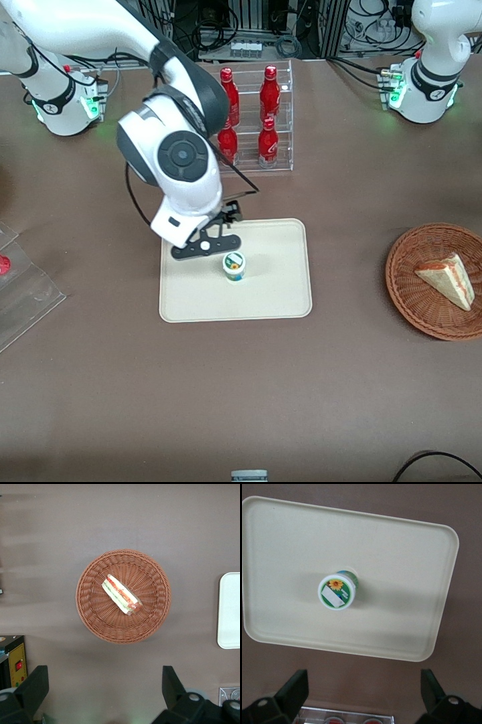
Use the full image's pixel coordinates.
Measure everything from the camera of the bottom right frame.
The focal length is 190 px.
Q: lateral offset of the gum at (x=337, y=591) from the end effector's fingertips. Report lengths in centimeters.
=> Left 5.0 cm.
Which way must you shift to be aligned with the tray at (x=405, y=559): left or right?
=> Right.
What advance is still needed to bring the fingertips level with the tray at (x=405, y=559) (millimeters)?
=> ~215 mm.
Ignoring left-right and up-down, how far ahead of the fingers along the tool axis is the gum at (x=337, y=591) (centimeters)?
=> ~13.6 cm.
